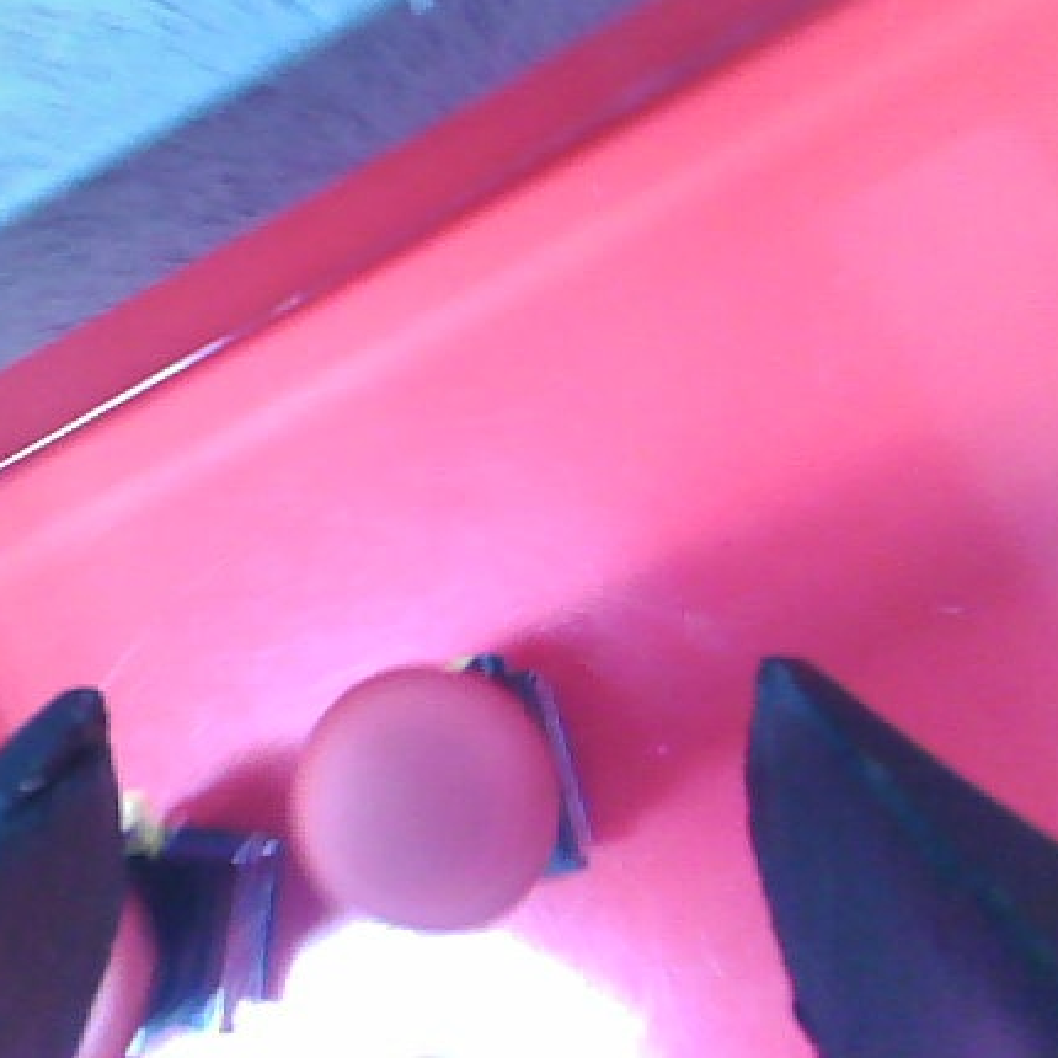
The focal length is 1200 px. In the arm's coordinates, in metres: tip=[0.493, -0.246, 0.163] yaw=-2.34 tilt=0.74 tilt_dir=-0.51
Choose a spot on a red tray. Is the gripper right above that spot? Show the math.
Red tray: pixel (823, 370)
Spot straight below the gripper: (529, 802)
Gap right in the picture ≈ 0.055 m
Gap up in the picture ≈ 0.087 m
Picture right, in the arm's axes = (cos(yaw), sin(yaw)) = (cos(-2.34), sin(-2.34)) = (-0.696, -0.718)
Picture up, in the arm's axes = (-sin(yaw), cos(yaw)) = (0.718, -0.696)
Move = gap right × picture right + gap up × picture up = 0.055 × (-0.696, -0.718) + 0.087 × (0.718, -0.696) = (0.024, -0.100) m
Goal = tip + move = (0.493, -0.246) + (0.024, -0.100) = (0.517, -0.346) m
Length of the move = √(0.024² + (-0.100)²) = 0.103 m
Lined up (within 0.02 m)? 0.103 ≥ 0.02, so no
